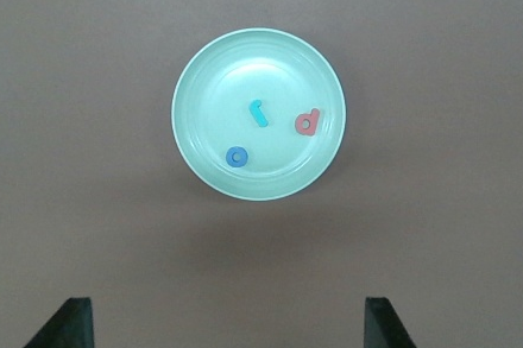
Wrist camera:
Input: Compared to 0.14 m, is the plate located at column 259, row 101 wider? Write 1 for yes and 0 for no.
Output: 1
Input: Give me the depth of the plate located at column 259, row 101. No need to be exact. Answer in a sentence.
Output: The plate located at column 259, row 101 sits 0.54 m from the camera.
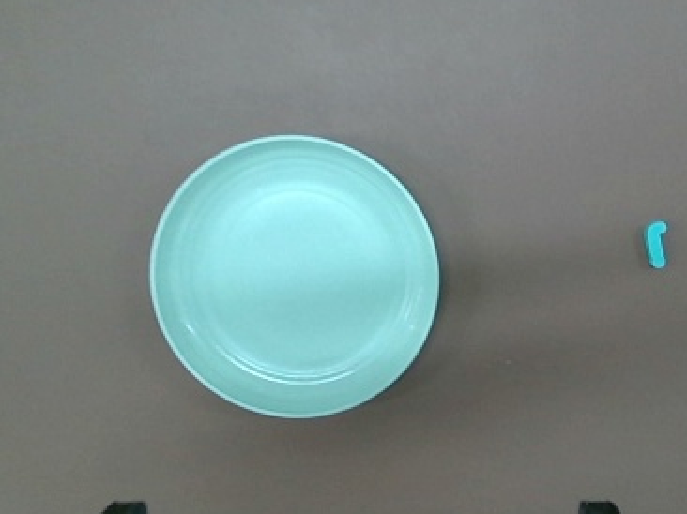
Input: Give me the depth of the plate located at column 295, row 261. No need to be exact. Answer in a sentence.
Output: The plate located at column 295, row 261 sits 0.52 m from the camera.
